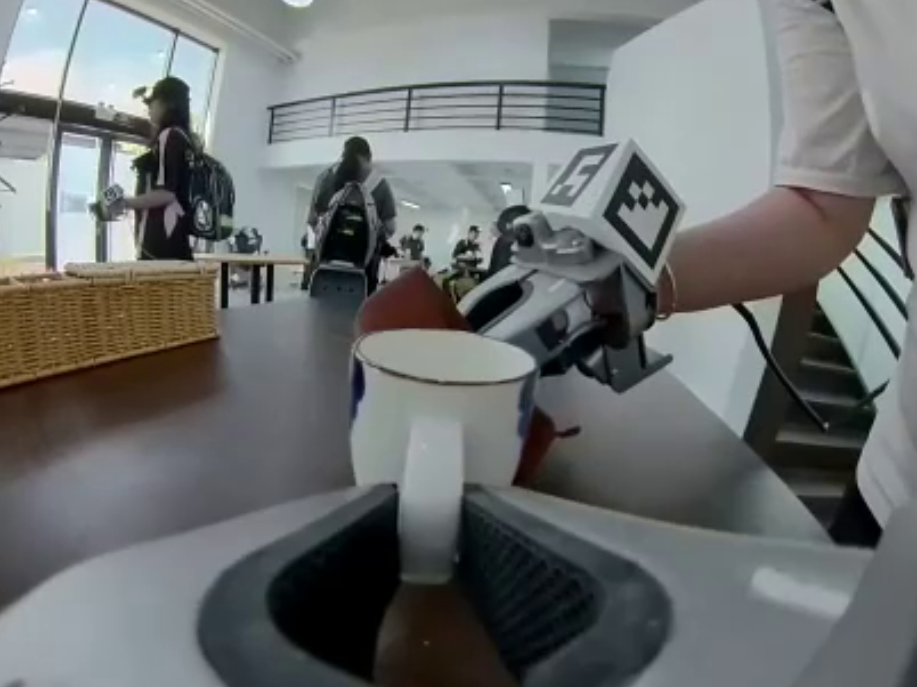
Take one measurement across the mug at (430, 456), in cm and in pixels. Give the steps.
Physical size ≈ 6.6 cm
Edges: (352, 456), (521, 456)
Size in pixels = 521 - 352 = 169 px
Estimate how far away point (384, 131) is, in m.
5.098
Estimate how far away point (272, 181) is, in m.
6.020
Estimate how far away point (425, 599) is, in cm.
11.7
